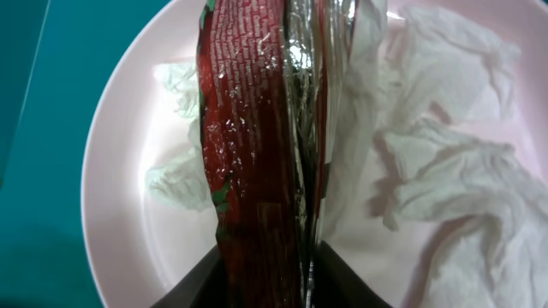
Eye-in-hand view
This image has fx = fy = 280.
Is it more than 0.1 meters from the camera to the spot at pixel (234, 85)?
Nope.
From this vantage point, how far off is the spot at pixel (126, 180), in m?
0.116
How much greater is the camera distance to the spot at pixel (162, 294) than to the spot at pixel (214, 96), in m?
0.048
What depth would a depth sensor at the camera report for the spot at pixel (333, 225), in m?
0.112
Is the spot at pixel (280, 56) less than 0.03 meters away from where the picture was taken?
Nope.
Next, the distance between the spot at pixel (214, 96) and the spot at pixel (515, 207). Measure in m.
0.113
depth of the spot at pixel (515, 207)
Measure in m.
0.100
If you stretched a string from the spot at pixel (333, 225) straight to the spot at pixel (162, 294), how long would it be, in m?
0.080
